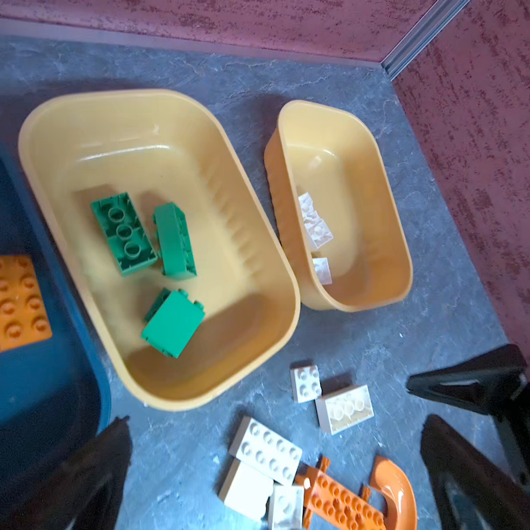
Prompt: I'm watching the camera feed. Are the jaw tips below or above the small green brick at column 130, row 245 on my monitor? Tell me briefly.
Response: The jaw tips appear below the small green brick at column 130, row 245 in the image.

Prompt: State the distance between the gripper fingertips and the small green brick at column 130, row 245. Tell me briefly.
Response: Looks like 0.223 m.

